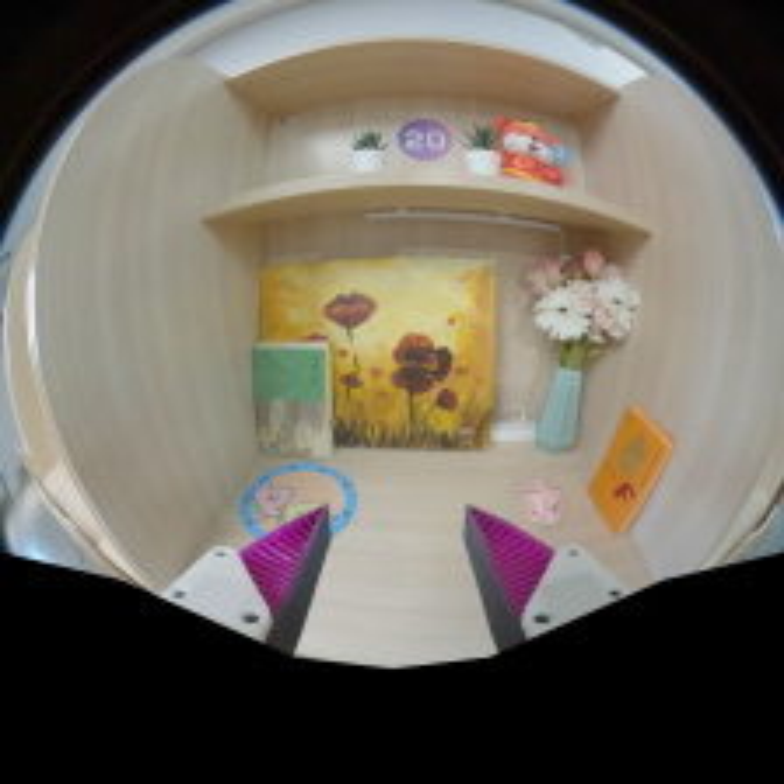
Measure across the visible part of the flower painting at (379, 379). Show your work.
Actual size ≈ 38.5 cm
Endpoints: (379, 260), (379, 446)
Apparent size = 446 - 260 = 186 px
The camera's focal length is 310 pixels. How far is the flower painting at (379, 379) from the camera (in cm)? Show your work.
Depth = focal length × actual size / apparent size = 310 × 38.5 / 186 = 64.2 cm
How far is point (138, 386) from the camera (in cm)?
28.8
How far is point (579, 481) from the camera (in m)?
0.521
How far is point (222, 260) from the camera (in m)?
0.448
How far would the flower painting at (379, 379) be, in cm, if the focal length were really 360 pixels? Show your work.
Depth = focal length × actual size / apparent size = 360 × 38.5 / 186 = 74.5 cm
